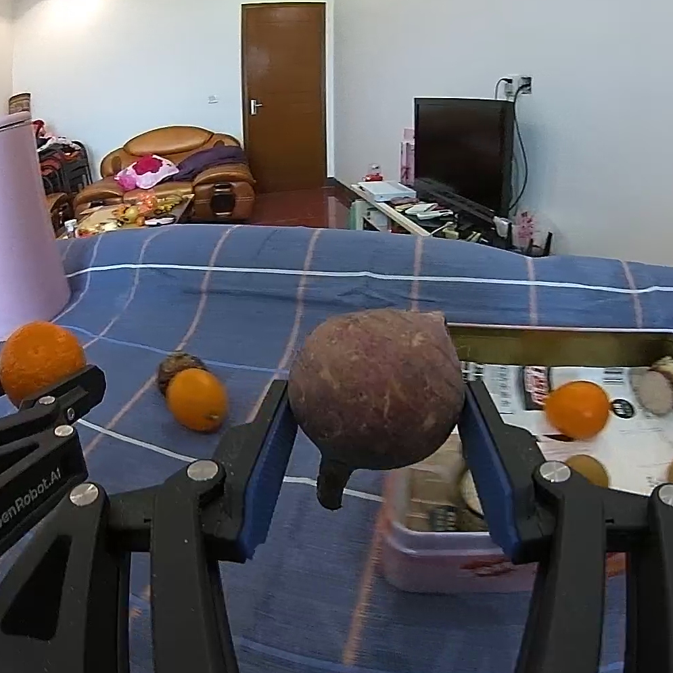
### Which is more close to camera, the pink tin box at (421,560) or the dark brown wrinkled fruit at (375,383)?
the dark brown wrinkled fruit

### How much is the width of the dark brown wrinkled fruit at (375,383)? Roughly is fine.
41 millimetres

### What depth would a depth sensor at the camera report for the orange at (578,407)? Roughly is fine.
209 millimetres

